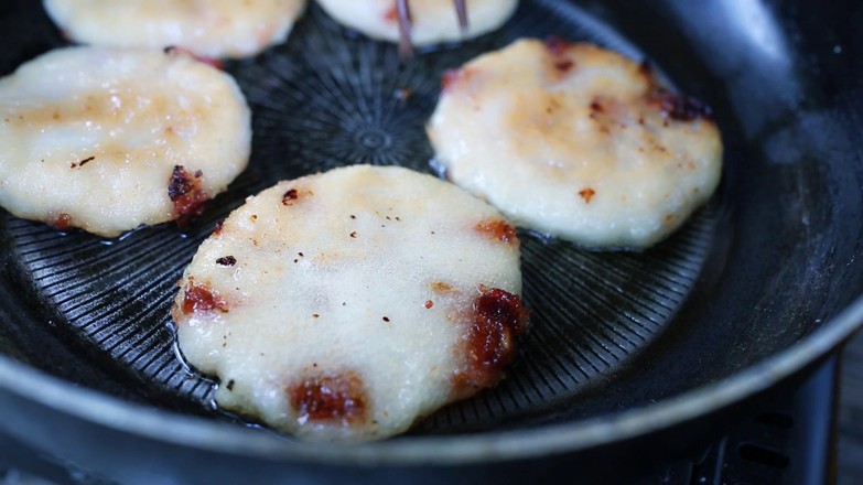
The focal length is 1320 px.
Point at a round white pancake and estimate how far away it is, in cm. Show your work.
Position in the image: (352, 301)
Opposite edges: (180, 331), (520, 278)
Size in pixels = sqrt((520 - 180)**2 + (331 - 278)**2) = 344 px
Actual size ~ 8.3 cm
Depth = focal length * actual size / size in pixels = 1320 * 8.3 / 344 = 31.8 cm
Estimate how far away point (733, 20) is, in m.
0.411
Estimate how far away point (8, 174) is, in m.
0.335
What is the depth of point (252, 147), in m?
0.367
